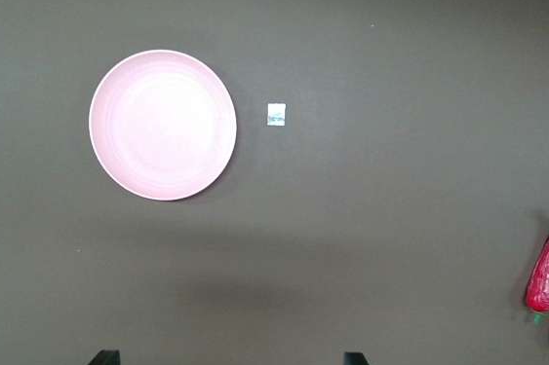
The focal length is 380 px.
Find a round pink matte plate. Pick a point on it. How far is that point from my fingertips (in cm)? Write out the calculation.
Where the fingertips would meet: pixel (232, 360), depth ≈ 16.4 cm
Round pink matte plate: pixel (161, 115), depth ≈ 52.2 cm
Ahead = object depth − fingertip depth = 52.2 − 16.4 = 35.8 cm
Right of the fingertips ≈ -12.1 cm
Down from the fingertips ≈ -20.4 cm
Distance = √(ahead² + right² + down²) = √(35.8² + (-12.1)² + (-20.4)²) = 42.9 cm
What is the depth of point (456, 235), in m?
0.551
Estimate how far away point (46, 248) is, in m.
0.556
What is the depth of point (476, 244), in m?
0.553
